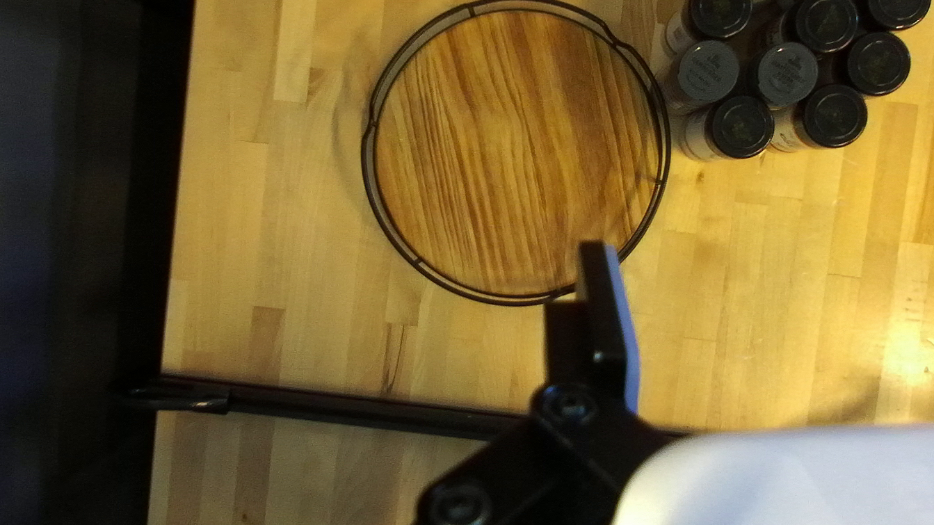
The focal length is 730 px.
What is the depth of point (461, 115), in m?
0.586
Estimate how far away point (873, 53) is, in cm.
49.9
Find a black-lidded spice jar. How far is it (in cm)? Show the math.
Position in the image: (730, 127)
Edges: (724, 100), (728, 158)
Size in pixels = √((728 - 724)² + (158 - 100)²) = 58 px
True size ≈ 3.9 cm
Depth = focal length × true size / size in pixels = 730 × 3.9 / 58 = 49.1 cm
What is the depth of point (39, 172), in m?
0.661
